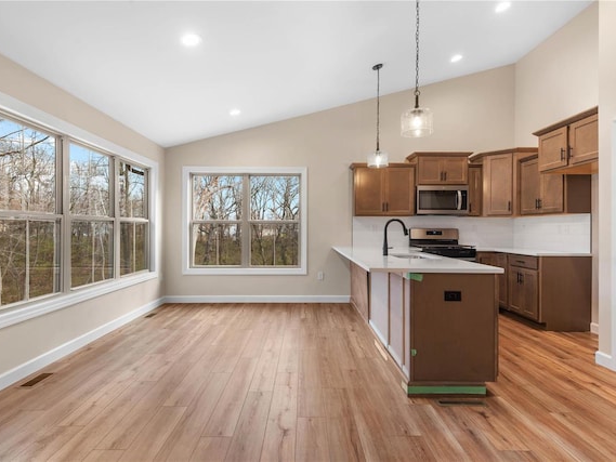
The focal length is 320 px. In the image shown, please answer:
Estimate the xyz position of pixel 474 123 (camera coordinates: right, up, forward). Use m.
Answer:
(2.71, 1.74, 5.17)

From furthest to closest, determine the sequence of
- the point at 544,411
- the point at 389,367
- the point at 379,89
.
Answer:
the point at 379,89 → the point at 389,367 → the point at 544,411

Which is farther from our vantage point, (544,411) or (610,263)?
(610,263)

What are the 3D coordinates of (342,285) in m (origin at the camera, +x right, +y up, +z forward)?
(0.56, -0.87, 5.10)

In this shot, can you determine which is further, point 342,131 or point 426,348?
point 342,131

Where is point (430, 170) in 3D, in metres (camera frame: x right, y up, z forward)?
(1.84, 0.91, 4.77)

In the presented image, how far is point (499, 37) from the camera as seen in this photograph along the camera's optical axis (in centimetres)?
409

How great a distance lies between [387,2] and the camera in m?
2.87

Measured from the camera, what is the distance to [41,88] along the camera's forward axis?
8.78 ft

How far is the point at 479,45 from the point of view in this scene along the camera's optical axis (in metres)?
4.17

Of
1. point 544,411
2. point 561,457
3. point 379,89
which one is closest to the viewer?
point 561,457

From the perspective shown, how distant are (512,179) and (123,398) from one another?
5.21 meters

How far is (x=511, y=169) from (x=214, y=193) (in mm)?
4523

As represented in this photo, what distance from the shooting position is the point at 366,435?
180 cm

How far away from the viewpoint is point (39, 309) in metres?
2.65

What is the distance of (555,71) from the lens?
4328 millimetres

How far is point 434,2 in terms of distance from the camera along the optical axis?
3017 mm

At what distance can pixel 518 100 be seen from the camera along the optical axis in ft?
16.7

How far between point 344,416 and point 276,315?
2.45 m

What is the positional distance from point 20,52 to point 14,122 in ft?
1.82

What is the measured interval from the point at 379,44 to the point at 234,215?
3.19 metres

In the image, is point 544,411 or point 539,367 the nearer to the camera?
point 544,411

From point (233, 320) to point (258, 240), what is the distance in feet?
4.98
